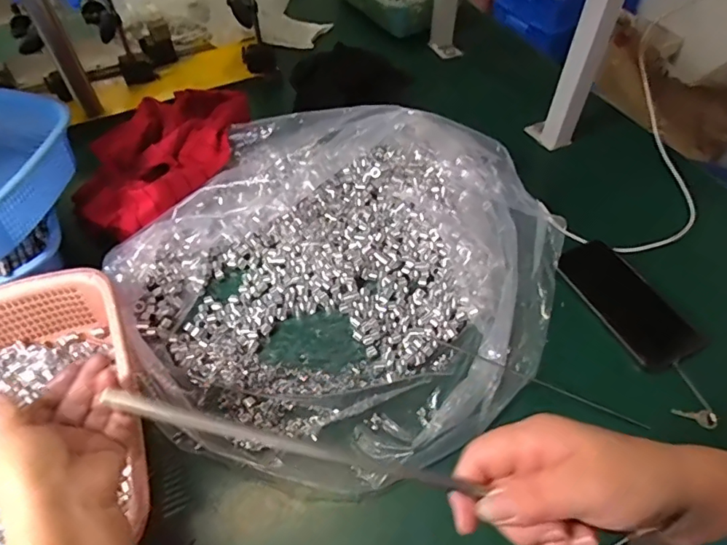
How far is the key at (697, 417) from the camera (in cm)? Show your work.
Edges: (671, 409), (714, 428)
Physical span ~ 4.5 cm
Span in the image = sqrt((714 - 671)**2 + (428 - 409)**2) = 47 px
Focal length ~ 500 px
Distance = focal length * physical span / span in the image = 500 * 4.5 / 47 = 47.9 cm
